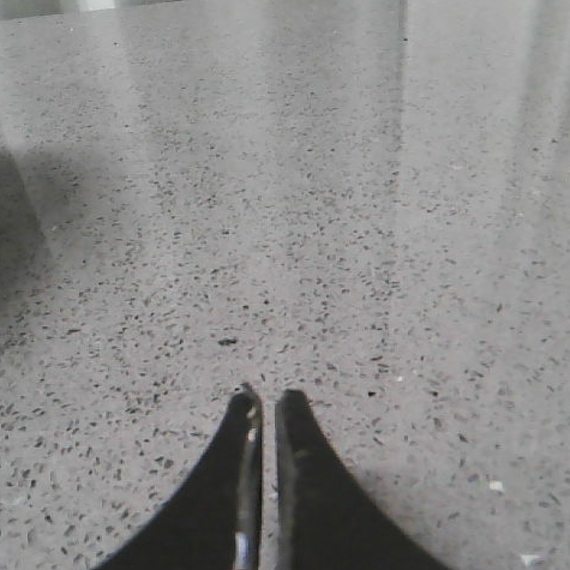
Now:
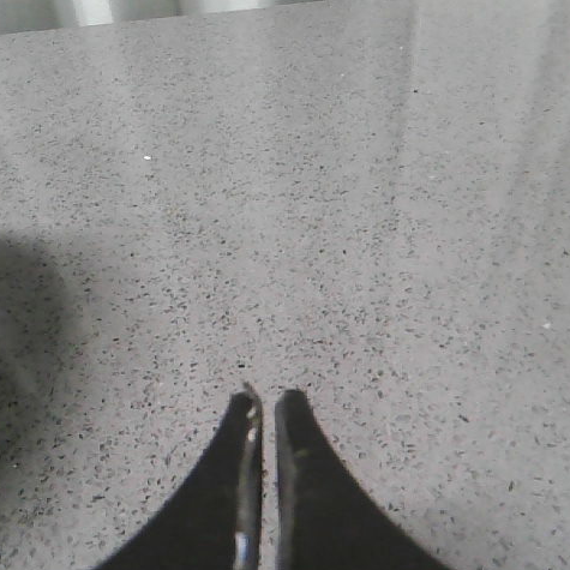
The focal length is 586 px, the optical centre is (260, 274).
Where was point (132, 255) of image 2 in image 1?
[121, 159]
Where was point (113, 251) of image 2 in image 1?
[103, 157]
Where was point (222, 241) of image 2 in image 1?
[211, 147]
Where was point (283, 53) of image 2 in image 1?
[278, 20]
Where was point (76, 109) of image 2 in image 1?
[75, 64]
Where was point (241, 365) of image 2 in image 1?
[226, 232]
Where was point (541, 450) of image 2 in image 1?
[531, 280]
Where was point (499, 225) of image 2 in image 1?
[488, 124]
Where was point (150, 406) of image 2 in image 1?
[132, 263]
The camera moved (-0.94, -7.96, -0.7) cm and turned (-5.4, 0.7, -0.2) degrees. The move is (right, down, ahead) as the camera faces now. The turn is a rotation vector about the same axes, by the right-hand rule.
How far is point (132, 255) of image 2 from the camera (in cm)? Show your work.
In image 1: (121, 159)
Lens distortion: small
Corrected for the turn = (121, 159) rotated by (5.4, -0.7, 0.2) degrees = (111, 99)
Disparity in y = 99 - 255 = -156 px
Pixels from centre = 99 - 274 = -175 px
Depth = (focal length × move down - pixels from centre × move ahead) / disparity = (586 × (-7.96) - (-175) × (-0.7)) / (-156) = (-4664.56 - 122.5) / (-156) = -4787.06 / (-156) = 30.7 cm
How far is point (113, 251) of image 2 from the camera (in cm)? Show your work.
In image 1: (103, 157)
Lens distortion: small
Corrected for the turn = (103, 157) rotated by (5.4, -0.7, 0.2) degrees = (92, 97)
Disparity in y = 97 - 251 = -154 px
Pixels from centre = 97 - 274 = -177 px
Depth = (focal length × move down - pixels from centre × move ahead) / disparity = (586 × (-7.96) - (-177) × (-0.7)) / (-154) = (-4664.56 - 123.9) / (-154) = -4788.46 / (-154) = 31.1 cm
